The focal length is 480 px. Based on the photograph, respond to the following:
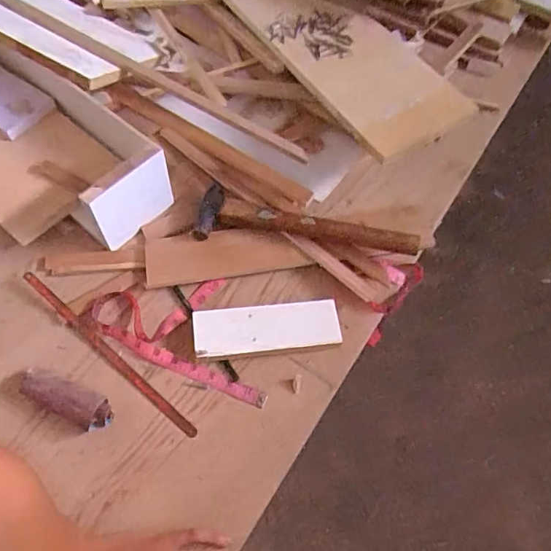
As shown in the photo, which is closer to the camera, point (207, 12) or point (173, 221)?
point (173, 221)

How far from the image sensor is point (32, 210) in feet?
2.22

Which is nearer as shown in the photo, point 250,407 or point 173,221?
point 250,407

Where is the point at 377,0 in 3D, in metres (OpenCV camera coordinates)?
(0.159, -0.427, 0.739)

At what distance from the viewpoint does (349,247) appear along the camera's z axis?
668 mm

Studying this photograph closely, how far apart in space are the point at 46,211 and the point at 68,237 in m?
0.05

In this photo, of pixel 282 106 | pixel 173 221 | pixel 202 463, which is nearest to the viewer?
pixel 202 463

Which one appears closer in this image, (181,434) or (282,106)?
(181,434)

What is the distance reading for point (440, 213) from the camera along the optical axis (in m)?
0.71

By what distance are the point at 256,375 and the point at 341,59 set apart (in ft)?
1.62

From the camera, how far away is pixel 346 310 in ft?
2.15

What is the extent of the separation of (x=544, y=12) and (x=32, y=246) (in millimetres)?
935

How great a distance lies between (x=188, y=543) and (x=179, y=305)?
28.5cm

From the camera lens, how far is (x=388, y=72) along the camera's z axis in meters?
0.73

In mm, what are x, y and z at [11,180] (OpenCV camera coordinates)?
(-375, -135, 687)

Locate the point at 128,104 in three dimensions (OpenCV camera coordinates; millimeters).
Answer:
(-226, -263, 739)

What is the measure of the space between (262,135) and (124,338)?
34.3 centimetres

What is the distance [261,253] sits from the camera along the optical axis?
676 mm

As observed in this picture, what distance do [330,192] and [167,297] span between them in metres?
0.29

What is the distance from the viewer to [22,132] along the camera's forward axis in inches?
27.88

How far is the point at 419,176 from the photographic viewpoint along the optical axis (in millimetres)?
707

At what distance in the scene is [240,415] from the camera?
59.1cm

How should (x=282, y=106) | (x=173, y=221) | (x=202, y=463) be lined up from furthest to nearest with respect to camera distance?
1. (x=282, y=106)
2. (x=173, y=221)
3. (x=202, y=463)
